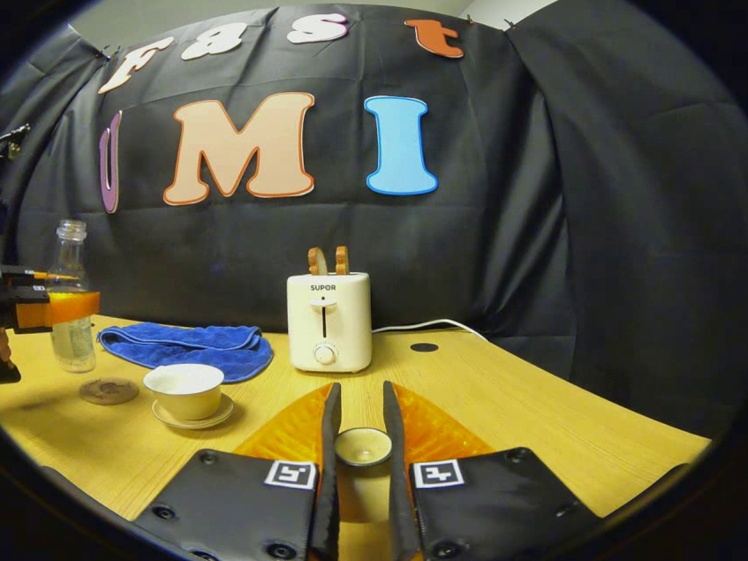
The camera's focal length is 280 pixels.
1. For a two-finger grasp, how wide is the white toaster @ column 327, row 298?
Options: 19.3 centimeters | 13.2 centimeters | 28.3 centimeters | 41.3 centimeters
13.2 centimeters
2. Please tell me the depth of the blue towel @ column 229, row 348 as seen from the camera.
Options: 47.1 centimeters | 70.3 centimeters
47.1 centimeters
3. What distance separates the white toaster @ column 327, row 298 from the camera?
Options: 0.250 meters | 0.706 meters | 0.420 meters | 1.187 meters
0.420 meters
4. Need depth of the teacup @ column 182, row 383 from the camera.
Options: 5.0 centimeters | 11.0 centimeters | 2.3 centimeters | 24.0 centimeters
24.0 centimeters
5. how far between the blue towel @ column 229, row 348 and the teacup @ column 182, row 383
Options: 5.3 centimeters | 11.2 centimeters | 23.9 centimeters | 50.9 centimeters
23.9 centimeters
